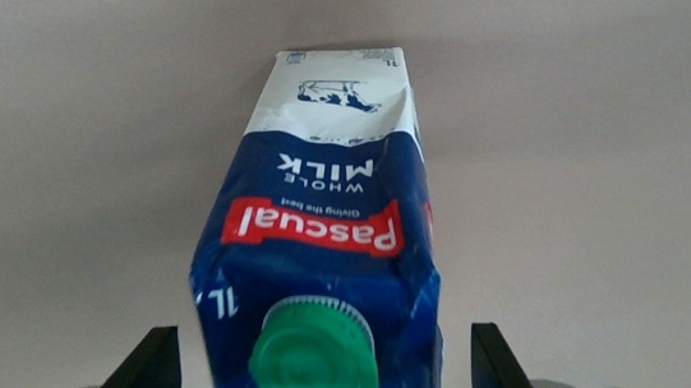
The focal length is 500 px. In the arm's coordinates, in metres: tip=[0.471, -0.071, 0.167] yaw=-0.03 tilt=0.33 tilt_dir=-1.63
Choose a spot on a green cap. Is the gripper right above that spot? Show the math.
Green cap: at (313, 368)
Going straight down, the gripper lands at: (325, 332)
Error right in the picture ≈ -0.001 m
Error up in the picture ≈ 0.019 m (as if seen from straight overhead; perspective puts the point's pixel below the landing spot)
Picture right, in the arm's axes = (cos(yaw), sin(yaw)) = (cos(-0.03), sin(-0.03)) = (1.000, -0.030)
Picture up, in the arm's axes = (-sin(yaw), cos(yaw)) = (0.030, 1.000)
Move = error right · picture right + error up · picture up = -0.001 · (1.000, -0.030) + 0.019 · (0.030, 1.000) = (0.000, 0.019) m
Goal = tip + move = (0.471, -0.071) + (0.000, 0.019) = (0.471, -0.052) m
Length of the move = √(0.000² + 0.019²) = 0.019 m
Lined up (within 0.02 m)? 0.019 < 0.02, so yes
